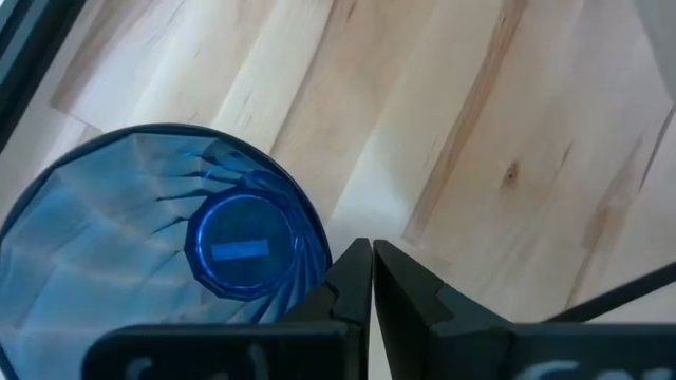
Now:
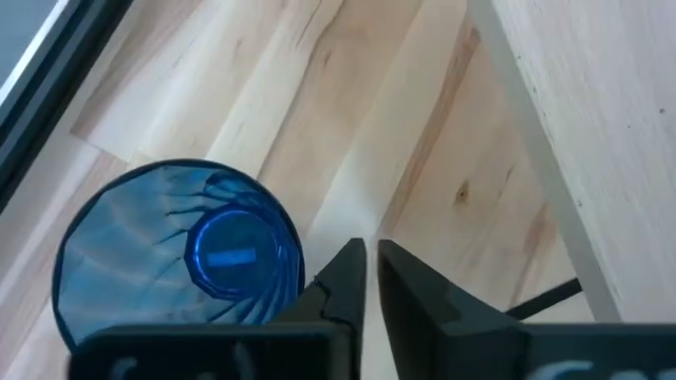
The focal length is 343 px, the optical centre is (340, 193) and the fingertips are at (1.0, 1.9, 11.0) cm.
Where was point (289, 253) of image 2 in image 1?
[308, 244]
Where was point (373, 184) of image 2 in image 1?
[404, 165]
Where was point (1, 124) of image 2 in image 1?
out of view
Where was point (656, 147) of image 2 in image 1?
out of view
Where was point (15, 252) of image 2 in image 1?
out of view
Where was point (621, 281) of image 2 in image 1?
out of view
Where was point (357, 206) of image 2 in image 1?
[385, 191]
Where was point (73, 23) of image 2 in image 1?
out of view
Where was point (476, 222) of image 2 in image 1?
[527, 209]
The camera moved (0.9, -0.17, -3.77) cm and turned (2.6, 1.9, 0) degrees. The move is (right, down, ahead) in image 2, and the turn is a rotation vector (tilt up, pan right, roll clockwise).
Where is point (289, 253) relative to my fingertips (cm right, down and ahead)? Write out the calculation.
Match in image 1: (308, 244)
Lens distortion: small
With the camera's turn undone = (308, 244) rotated by (-2.6, -1.9, 0) degrees = (296, 260)
Disparity in x = 296 - 289 = 7 px, too small to triangulate
Depth ≈ 12.4 cm
Right of the camera = (x - centre x) · depth / focal length = (289 - 340) · 12.4 / 343 = -1.8 cm
Down from the camera = (y - centre y) · depth / focal length = (253 - 193) · 12.4 / 343 = 2.2 cm
Offset = (right, down, depth) - fingertips = (-1.8, 2.2, 12.4) - (1.0, 1.9, 11.0) = (-2.8, 0.3, 1.4) cm
Between the fingers? maybe
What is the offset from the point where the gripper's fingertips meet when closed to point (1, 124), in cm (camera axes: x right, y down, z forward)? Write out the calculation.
Match in image 1: out of view, so can't triangulate
Depth ≈ 21.3 cm
Right of the camera ≈ -21.3 cm
Down from the camera ≈ -4.4 cm
Offset = (right, down, depth) - fingertips = (-21.3, -4.4, 21.3) - (1.0, 1.9, 11.0) = (-22.3, -6.3, 10.3) cm
Between the fingers? no
